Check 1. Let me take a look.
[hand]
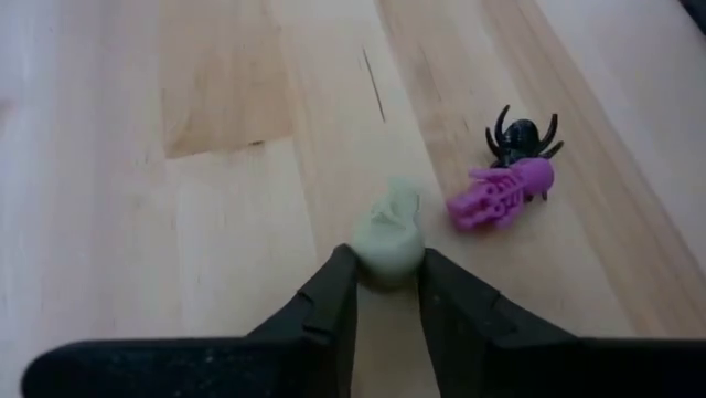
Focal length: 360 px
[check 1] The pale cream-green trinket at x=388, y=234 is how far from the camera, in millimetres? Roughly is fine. 103 mm
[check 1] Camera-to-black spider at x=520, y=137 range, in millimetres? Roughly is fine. 124 mm
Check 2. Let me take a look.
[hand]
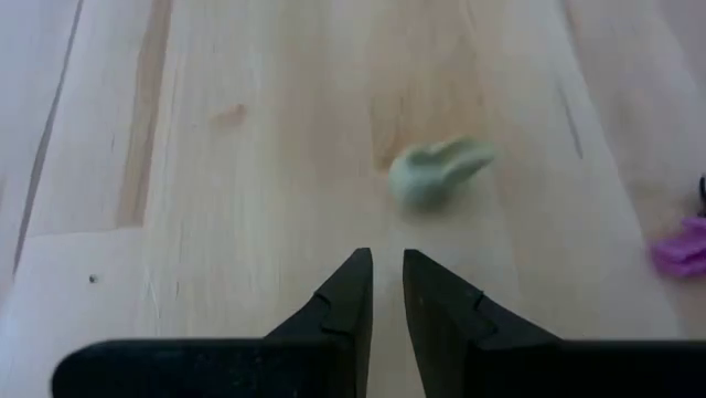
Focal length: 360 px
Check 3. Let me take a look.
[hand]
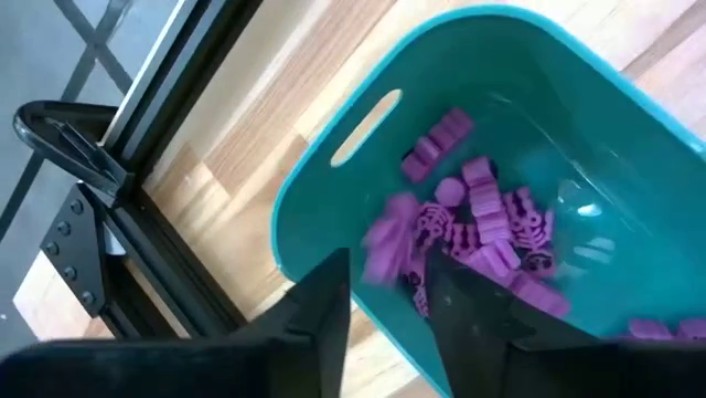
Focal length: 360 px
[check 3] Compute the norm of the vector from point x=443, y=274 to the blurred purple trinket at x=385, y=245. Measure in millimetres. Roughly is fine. 60 mm
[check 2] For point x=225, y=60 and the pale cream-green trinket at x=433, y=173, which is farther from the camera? point x=225, y=60
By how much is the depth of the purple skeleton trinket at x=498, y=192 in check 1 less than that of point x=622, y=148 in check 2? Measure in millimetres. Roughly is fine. 23 mm
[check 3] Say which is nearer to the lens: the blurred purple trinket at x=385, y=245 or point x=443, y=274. point x=443, y=274
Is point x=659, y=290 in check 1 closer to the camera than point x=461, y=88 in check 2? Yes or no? yes
